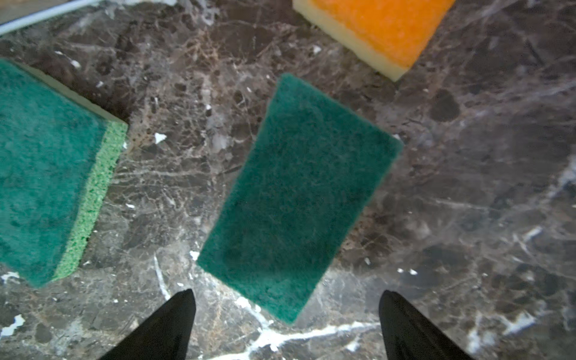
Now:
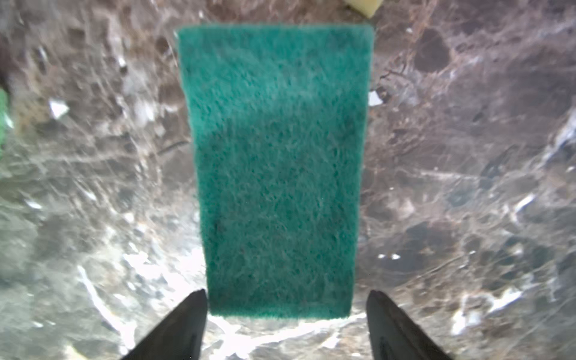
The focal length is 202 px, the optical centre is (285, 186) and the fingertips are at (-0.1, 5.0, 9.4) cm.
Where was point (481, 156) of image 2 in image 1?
[490, 190]
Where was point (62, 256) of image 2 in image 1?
[142, 246]
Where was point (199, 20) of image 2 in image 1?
[266, 80]
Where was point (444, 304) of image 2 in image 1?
[458, 321]
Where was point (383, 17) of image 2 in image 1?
[404, 80]
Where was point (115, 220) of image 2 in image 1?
[185, 221]
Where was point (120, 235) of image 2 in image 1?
[188, 233]
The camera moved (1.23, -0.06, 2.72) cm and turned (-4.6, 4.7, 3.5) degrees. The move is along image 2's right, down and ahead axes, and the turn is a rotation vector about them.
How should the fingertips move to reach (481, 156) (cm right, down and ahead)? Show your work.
Same point in image 1: (490, 190)
Lens distortion: small
Without the rotation = (490, 190) rotated by (4.6, -4.7, -3.5) degrees = (459, 163)
Disparity in x = 459 − 481 = -22 px
Pixels from centre = 459 − 285 = 174 px
Depth = (focal length × move right − pixels from centre × move ahead) ÷ disparity = (202 × 1.23 − 174 × 2.72) ÷ (-22) = (248.46 − 473.28) ÷ (-22) = -224.82 ÷ (-22) = 10.2 cm
Right of the camera = (x − centre x) × depth ÷ focal length = (481 − 285) × 10.2 ÷ 202 = 9.9 cm
Down from the camera = (y − centre y) × depth ÷ focal length = (156 − 186) × 10.2 ÷ 202 = -1.5 cm
Offset = (right, down, depth) − fingertips = (9.9, -1.5, 10.2) − (-0.1, 5.0, 9.4) = (10.0, -6.5, 0.8) cm
Between the fingers? no
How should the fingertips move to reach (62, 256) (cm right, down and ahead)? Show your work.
Same point in image 1: (142, 246)
Lens distortion: small
Without the rotation = (142, 246) rotated by (4.6, -4.7, -3.5) degrees = (123, 241)
Disparity in x = 123 − 62 = 61 px
Pixels from centre = 123 − 285 = -162 px
Depth = (focal length × move right − pixels from centre × move ahead) ÷ disparity = (202 × 1.23 − (-162) × 2.72) ÷ 61 = (248.46 − (-440.64)) ÷ 61 = 689.1 ÷ 61 = 11.3 cm
Right of the camera ≈ -12.5 cm
Down from the camera ≈ 3.7 cm
Offset = (right, down, depth) − fingertips = (-12.5, 3.7, 11.3) − (-0.1, 5.0, 9.4) = (-12.4, -1.3, 1.9) cm
Between the fingers? no
